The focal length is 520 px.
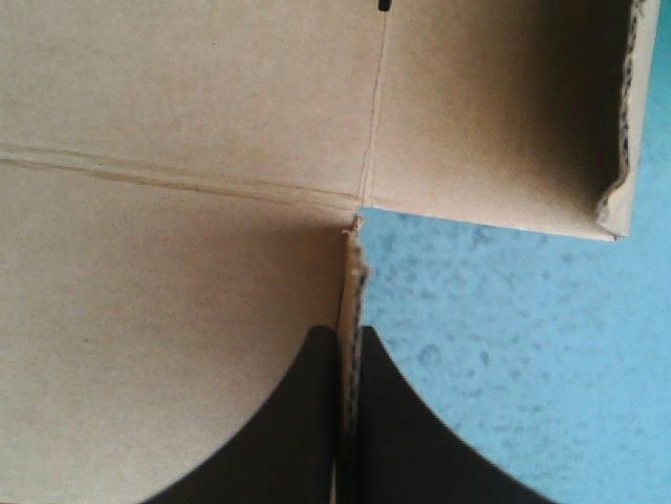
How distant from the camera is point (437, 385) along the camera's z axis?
193 mm

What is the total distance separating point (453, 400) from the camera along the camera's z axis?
196 mm

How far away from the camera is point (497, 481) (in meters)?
0.064

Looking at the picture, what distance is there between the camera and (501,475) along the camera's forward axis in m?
0.066

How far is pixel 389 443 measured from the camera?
0.241ft

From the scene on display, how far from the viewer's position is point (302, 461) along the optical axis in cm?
6.8

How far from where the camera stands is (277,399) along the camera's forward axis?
0.285 feet

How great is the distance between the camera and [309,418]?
0.081 m

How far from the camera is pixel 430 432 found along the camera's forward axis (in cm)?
7.7
